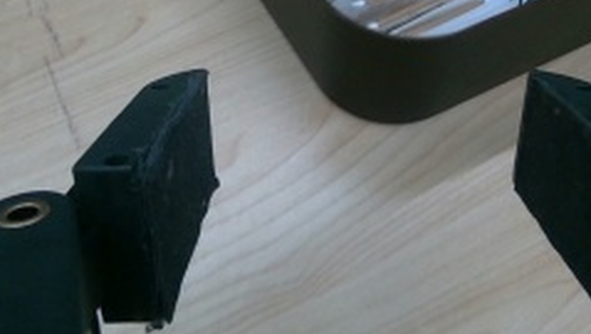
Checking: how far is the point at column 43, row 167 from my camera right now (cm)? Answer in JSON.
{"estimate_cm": 25.5}
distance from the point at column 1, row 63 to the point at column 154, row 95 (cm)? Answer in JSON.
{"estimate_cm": 23.1}
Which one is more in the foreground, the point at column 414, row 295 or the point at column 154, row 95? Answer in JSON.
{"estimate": "point at column 154, row 95"}
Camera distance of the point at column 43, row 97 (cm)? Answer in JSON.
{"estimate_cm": 27.5}
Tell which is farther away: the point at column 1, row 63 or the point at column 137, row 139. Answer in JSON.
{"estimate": "point at column 1, row 63"}
